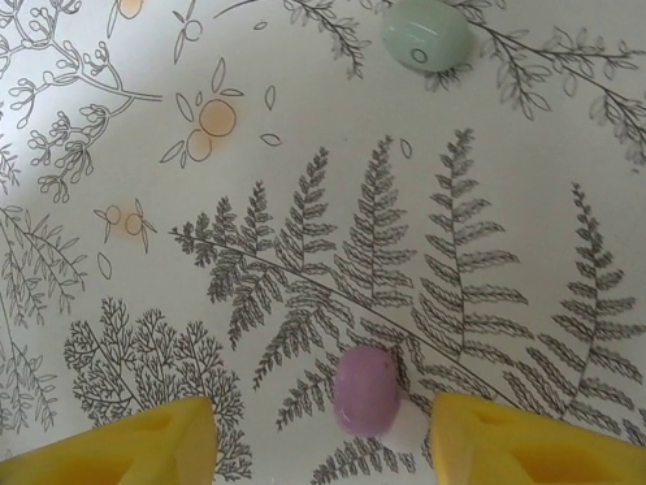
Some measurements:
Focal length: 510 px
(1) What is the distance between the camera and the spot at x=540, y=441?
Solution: 2.9 inches
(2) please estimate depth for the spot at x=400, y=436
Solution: 5.0 inches
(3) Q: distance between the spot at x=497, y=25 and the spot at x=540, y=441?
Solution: 3.8 inches
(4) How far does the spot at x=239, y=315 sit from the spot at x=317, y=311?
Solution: 0.9 inches
